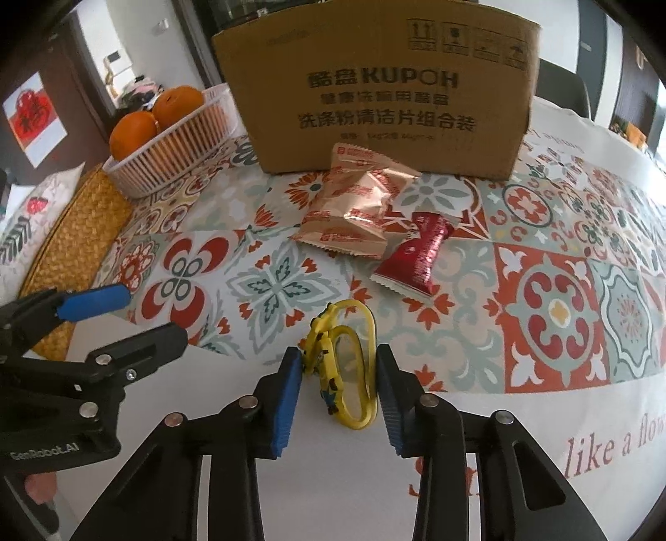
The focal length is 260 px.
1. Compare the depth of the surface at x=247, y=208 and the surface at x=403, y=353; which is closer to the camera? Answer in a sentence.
Of the surface at x=247, y=208 and the surface at x=403, y=353, the lower depth value goes to the surface at x=403, y=353.
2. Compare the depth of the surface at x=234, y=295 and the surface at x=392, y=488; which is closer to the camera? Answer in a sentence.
Of the surface at x=234, y=295 and the surface at x=392, y=488, the lower depth value goes to the surface at x=392, y=488.
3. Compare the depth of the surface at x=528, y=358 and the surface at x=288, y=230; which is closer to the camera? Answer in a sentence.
Of the surface at x=528, y=358 and the surface at x=288, y=230, the lower depth value goes to the surface at x=528, y=358.
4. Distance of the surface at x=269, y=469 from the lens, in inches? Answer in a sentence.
The distance between the lens and the surface at x=269, y=469 is 4.1 in.
